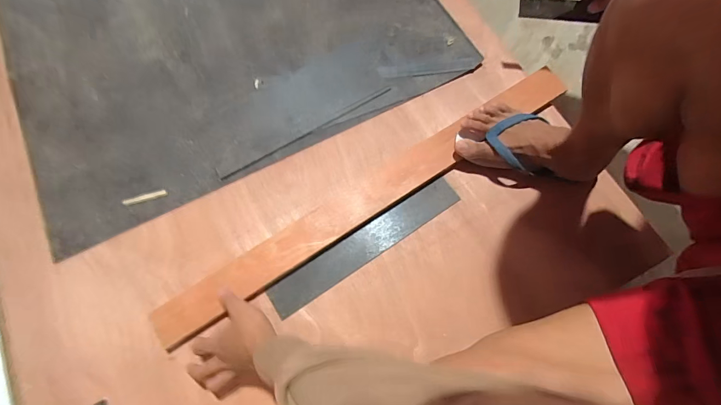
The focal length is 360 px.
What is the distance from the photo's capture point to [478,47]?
0.726m

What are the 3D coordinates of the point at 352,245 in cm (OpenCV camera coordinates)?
(-1.3, 7.2, 59.7)

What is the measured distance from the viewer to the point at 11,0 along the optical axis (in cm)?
80.1

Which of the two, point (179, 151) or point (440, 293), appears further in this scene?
point (179, 151)

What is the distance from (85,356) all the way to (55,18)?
0.699 metres

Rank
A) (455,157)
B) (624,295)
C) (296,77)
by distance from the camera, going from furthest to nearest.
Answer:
1. (296,77)
2. (455,157)
3. (624,295)

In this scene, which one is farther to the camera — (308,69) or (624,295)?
(308,69)

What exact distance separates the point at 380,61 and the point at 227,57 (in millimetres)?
313

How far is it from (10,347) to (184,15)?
2.185 feet

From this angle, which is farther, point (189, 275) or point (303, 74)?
point (303, 74)

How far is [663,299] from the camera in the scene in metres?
0.393

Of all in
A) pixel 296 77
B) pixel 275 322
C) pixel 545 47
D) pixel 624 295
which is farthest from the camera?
pixel 545 47

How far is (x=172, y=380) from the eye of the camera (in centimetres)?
52.8

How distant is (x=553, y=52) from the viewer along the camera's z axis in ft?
2.803

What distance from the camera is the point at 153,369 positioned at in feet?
1.754

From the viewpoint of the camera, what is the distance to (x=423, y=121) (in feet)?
2.248

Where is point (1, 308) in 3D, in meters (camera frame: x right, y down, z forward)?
(-0.583, 0.173, 0.580)

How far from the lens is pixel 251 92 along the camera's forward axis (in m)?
0.700

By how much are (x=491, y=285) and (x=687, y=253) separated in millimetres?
244

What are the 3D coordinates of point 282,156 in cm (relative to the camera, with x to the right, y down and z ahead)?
(-14.1, -8.3, 65.1)

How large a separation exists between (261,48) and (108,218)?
1.365ft

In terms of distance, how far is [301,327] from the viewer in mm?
554

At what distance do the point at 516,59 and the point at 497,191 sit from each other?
41.9 cm
